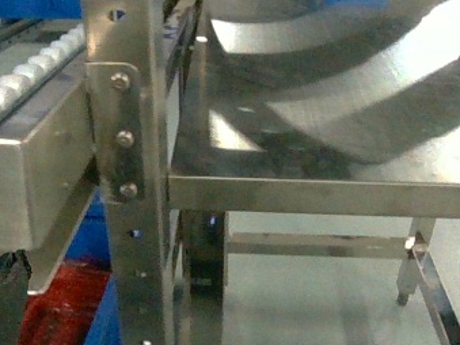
Ignoring sideways offset, the upright post located at <116, 78> is ahead of the fingertips along the approach axis by 30.0 cm.
The upright post located at <116, 78> lies to the gripper's left.
